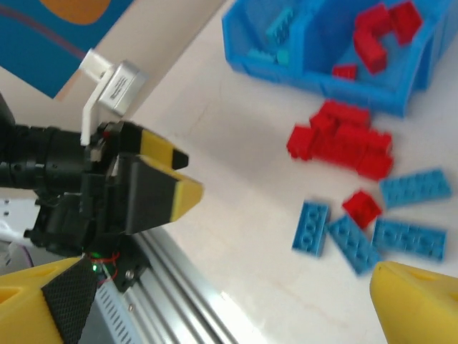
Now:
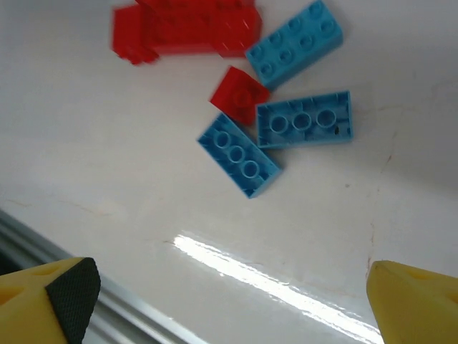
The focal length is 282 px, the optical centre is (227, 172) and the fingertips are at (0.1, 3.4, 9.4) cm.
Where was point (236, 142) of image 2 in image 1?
[352, 235]
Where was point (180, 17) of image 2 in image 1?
[339, 144]
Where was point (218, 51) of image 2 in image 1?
[357, 170]
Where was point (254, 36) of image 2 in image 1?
[387, 172]
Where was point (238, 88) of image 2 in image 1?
[362, 203]
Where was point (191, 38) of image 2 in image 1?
[342, 158]
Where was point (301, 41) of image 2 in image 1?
[421, 188]
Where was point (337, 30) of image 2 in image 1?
[449, 190]
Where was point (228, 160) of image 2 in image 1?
[344, 245]
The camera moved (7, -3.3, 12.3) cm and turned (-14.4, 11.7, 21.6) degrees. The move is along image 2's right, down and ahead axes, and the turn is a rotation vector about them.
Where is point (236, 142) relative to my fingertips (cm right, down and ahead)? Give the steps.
Match in image 1: (352, 235)
Lens distortion: small
Without the rotation = (352, 235) rotated by (14.4, -11.7, -21.6) degrees = (289, 126)
Parallax in x = 289 - 236 = 53 px
Pixels from centre = 289 - 227 = 62 px
Depth = (focal length · move right - pixels from centre · move ahead) / parallax = (282 · 7 - 62 · 12.3) / 53 = (1974 - 762.6) / 53 = 1211.4 / 53 = 22.9 cm
Right of the camera = (x - centre x) · depth / focal length = (236 - 227) · 22.9 / 282 = 0.7 cm
Down from the camera = (y - centre y) · depth / focal length = (142 - 172) · 22.9 / 282 = -2.4 cm
From the fingertips = (right, down, depth) - fingertips = (0.7, -2.4, 22.9) - (0.1, 3.4, 9.4) = (0.6, -5.8, 13.5) cm
Between the fingers? no
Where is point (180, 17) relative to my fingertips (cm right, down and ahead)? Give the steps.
Match in image 1: (339, 144)
Lens distortion: small
Without the rotation = (339, 144) rotated by (14.4, -11.7, -21.6) degrees = (252, 44)
Parallax in x = 252 - 180 = 72 px
Pixels from centre = 252 - 227 = 25 px
Depth = (focal length · move right - pixels from centre · move ahead) / parallax = (282 · 7 - 25 · 12.3) / 72 = (1974 - 307.5) / 72 = 1666.5 / 72 = 23.1 cm
Right of the camera = (x - centre x) · depth / focal length = (180 - 227) · 23.1 / 282 = -3.9 cm
Down from the camera = (y - centre y) · depth / focal length = (17 - 172) · 23.1 / 282 = -12.7 cm
From the fingertips = (right, down, depth) - fingertips = (-3.9, -12.7, 23.1) - (0.1, 3.4, 9.4) = (-4.0, -16.1, 13.7) cm
Between the fingers? no
